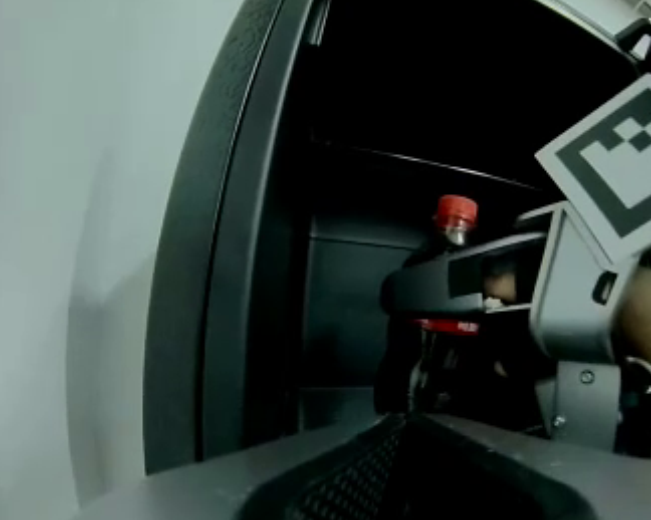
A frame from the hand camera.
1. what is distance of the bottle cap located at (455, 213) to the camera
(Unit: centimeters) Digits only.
19
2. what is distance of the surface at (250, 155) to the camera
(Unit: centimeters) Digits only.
11
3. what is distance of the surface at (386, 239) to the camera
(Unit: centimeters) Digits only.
42
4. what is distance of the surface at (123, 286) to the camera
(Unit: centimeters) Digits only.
42
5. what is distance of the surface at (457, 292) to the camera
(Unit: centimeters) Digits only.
15
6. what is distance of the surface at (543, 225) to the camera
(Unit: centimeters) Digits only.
12
